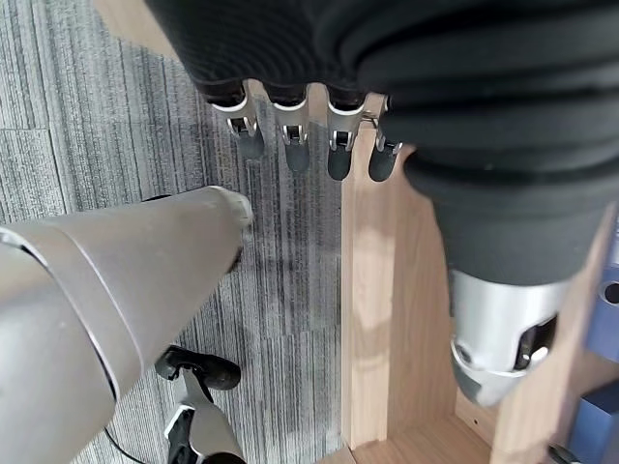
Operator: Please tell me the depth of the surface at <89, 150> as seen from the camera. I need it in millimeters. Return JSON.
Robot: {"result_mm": 511}
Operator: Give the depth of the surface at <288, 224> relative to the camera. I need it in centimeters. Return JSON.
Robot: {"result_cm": 66.5}
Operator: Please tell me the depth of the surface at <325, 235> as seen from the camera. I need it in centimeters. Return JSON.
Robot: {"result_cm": 70.3}
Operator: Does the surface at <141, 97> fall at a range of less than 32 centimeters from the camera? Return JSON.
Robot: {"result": false}
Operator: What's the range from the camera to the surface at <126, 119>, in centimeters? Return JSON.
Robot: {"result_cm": 52.0}
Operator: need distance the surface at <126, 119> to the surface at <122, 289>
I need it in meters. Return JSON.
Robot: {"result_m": 0.489}
